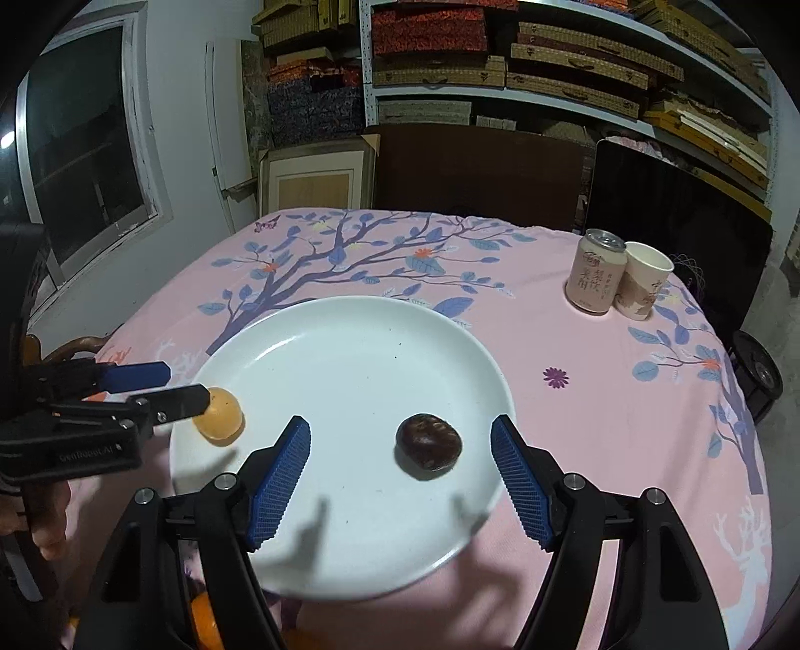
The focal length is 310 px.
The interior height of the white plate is 3.2cm.
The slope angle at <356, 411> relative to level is 1°.
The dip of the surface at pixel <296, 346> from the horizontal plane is 20°.
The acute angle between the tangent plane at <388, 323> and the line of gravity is 50°.
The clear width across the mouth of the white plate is 24.6cm.
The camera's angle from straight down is 50°.
